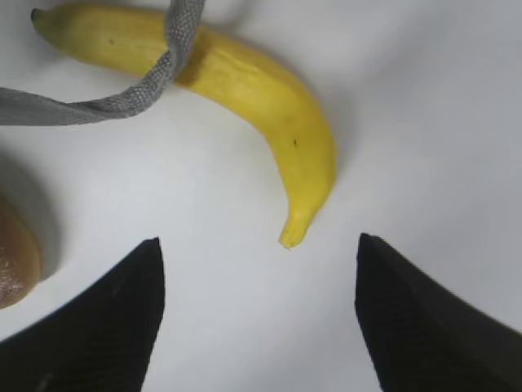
- measured depth of the surface at (205, 31) (centimetres): 23.0
- dist the bread at (12, 261) to the counter at (425, 122) (centimetres): 26.4
- the banana at (244, 89) / the surface at (262, 150) distance (centimetres): 5.4
- farther from viewpoint the counter at (425, 122) vs the banana at (244, 89): counter
- the bread at (12, 261) camera range (centimetres): 22.9
- the surface at (152, 260) distance from lens (centimetres): 10.7
- the surface at (276, 357) depth from viewpoint (centimetres): 28.7
